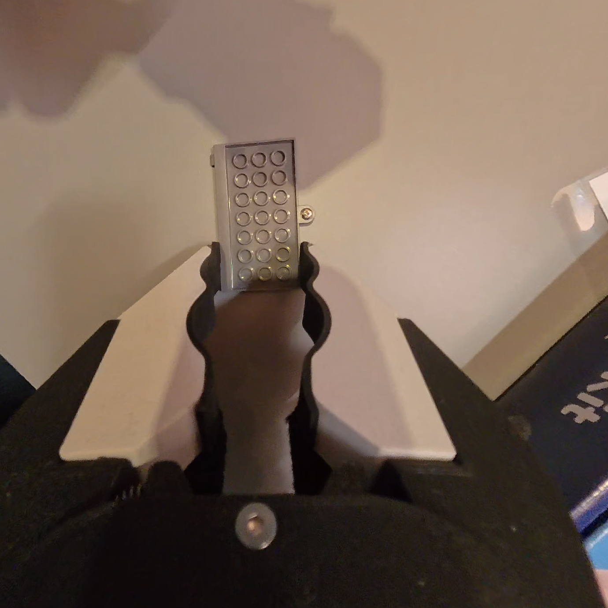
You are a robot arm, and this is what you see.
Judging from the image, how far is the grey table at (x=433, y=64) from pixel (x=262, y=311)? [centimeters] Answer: 12.6 centimeters
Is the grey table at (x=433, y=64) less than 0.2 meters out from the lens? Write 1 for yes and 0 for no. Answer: 1
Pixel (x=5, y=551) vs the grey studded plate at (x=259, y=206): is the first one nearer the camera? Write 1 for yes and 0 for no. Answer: 1
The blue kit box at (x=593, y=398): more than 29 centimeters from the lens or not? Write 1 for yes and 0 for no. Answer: 0
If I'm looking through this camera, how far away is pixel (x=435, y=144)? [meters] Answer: 0.153 meters
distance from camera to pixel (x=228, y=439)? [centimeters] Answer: 16.3 centimeters
